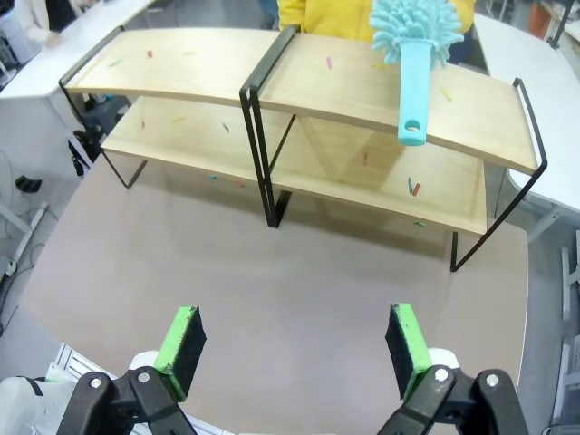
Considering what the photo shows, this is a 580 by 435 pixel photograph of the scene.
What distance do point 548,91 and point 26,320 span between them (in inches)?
114.86

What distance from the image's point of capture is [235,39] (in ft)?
1.62

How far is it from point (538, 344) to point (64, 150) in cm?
339.8

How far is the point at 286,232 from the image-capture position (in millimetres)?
702

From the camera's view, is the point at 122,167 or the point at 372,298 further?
the point at 122,167

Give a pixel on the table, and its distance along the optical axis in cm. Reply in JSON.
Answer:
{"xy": [273, 273], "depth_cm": 65.9}

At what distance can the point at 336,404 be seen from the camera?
53.0cm

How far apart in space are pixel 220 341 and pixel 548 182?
3.216ft

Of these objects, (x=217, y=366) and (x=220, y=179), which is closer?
(x=217, y=366)

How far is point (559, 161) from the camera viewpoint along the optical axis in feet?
2.56

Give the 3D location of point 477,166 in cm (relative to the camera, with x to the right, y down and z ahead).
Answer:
(37.0, -11.5, 56.9)

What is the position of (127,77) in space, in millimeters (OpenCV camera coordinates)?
(-277, -250, 470)

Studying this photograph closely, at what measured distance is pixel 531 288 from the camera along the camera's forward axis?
1405mm

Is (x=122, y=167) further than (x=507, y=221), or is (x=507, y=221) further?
(x=507, y=221)

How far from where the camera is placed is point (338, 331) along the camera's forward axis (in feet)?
1.96

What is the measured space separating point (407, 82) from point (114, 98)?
6.337 ft

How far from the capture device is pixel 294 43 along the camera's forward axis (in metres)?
0.47

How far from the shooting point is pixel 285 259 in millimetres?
672

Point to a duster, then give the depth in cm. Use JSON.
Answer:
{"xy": [412, 37], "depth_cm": 29.2}
